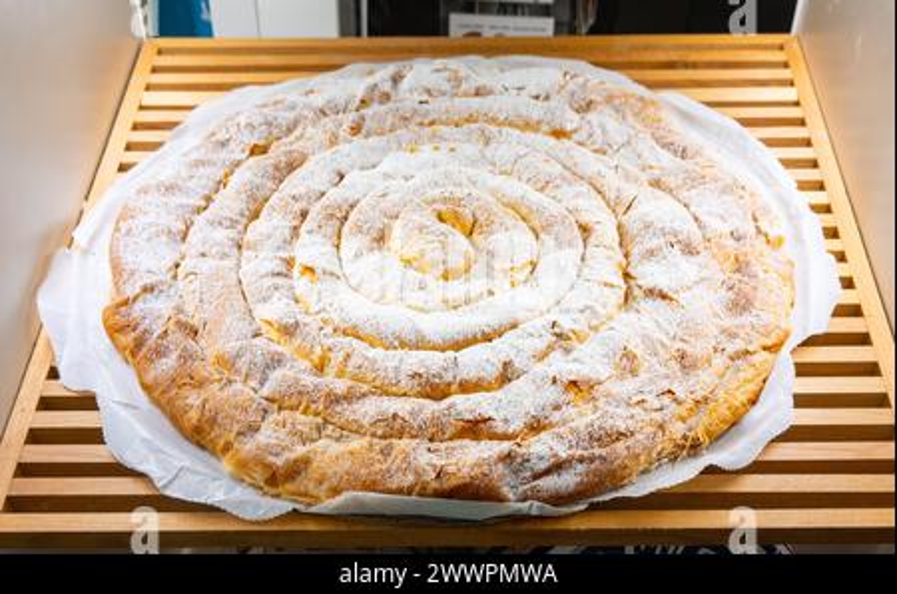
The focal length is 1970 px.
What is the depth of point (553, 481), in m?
1.088
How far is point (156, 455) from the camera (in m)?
1.123
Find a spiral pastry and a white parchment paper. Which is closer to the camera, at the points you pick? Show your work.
Spiral pastry: at (451, 288), depth ≈ 121.5 cm
White parchment paper: at (218, 487), depth ≈ 110.4 cm
Depths: 110.4 < 121.5
Closer: white parchment paper
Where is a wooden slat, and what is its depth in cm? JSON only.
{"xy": [638, 74], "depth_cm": 143.5}
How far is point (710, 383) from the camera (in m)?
1.141
